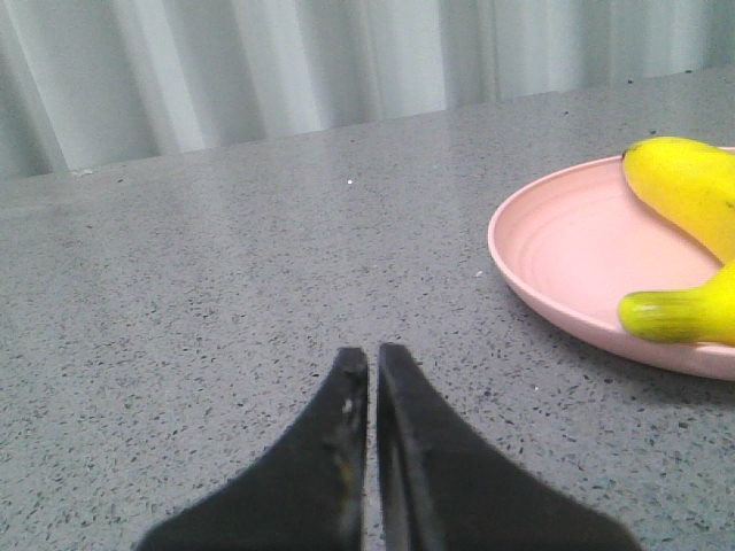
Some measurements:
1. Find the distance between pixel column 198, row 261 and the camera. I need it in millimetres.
I'd say 390 mm.
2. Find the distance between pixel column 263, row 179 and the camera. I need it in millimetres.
I'd say 545 mm.
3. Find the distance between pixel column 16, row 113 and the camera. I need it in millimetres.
I'd say 674 mm.
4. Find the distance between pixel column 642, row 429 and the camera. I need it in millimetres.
I'd say 200 mm.
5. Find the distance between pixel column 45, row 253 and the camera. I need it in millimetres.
I'd say 450 mm.
